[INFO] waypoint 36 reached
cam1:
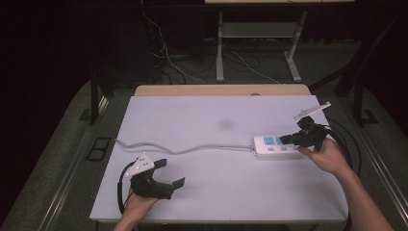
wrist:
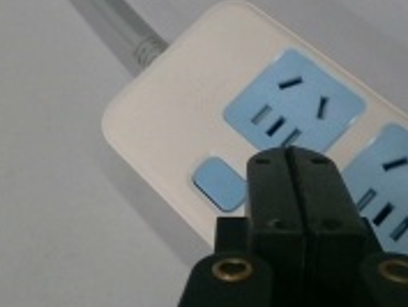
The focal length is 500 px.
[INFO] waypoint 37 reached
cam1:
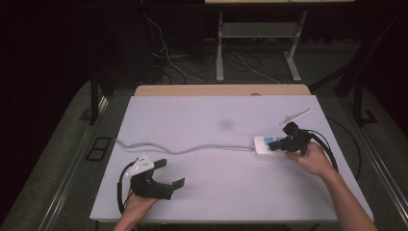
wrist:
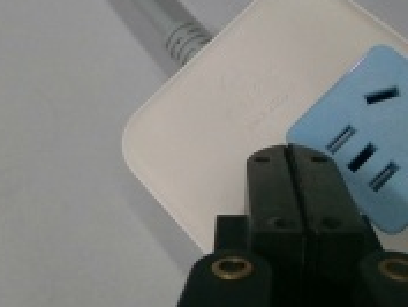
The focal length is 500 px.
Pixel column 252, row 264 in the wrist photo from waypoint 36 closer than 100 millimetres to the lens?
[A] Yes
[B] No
[A] Yes
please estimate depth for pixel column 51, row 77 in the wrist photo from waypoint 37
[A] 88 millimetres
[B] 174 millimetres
[B] 174 millimetres
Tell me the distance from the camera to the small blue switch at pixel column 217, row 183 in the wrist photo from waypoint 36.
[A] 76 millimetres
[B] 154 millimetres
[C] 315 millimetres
[B] 154 millimetres
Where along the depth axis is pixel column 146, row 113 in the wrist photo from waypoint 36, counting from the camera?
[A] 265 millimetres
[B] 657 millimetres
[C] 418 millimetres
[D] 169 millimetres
[D] 169 millimetres
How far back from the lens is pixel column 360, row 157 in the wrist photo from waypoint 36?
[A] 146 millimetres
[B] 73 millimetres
[A] 146 millimetres
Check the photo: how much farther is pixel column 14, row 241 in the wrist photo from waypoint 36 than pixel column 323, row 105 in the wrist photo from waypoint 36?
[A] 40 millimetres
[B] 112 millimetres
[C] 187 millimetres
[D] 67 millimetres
[A] 40 millimetres
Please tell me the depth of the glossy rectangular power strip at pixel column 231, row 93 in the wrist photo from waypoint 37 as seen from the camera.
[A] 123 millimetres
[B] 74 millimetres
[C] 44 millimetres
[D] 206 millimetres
[A] 123 millimetres
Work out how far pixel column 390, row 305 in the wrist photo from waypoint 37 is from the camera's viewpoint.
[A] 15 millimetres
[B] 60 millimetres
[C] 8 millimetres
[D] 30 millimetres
[B] 60 millimetres
